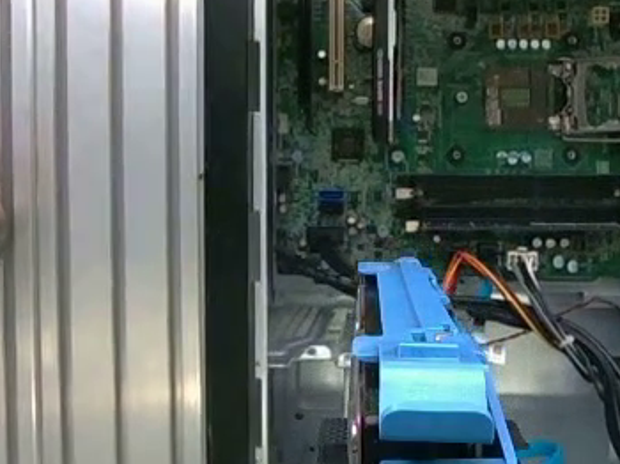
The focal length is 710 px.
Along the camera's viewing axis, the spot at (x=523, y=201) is 44.4 centimeters out.
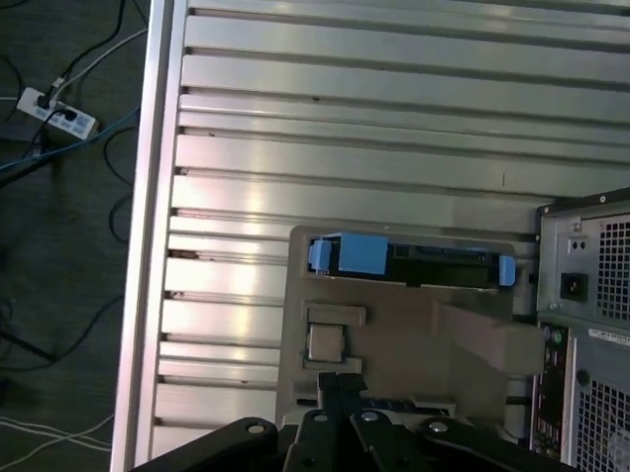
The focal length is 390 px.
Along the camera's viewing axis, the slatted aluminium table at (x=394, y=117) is 39.0 centimeters out.
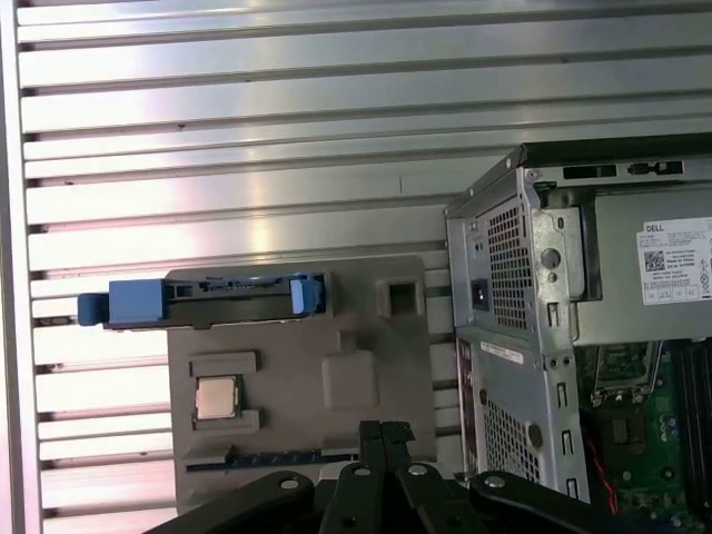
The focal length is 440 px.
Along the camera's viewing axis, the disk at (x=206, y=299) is 22.1 centimeters out.
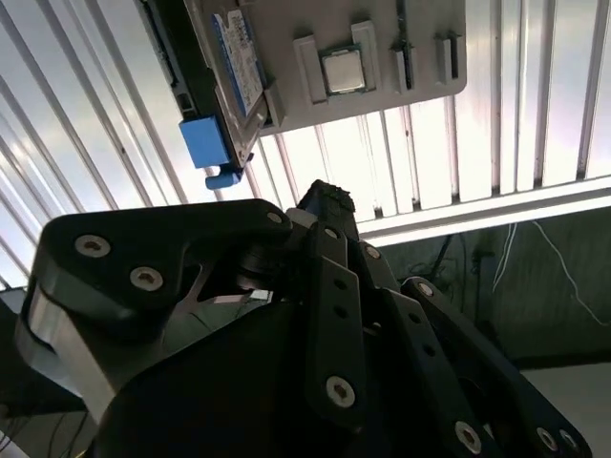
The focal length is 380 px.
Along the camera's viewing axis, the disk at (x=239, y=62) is 24.5 centimeters out.
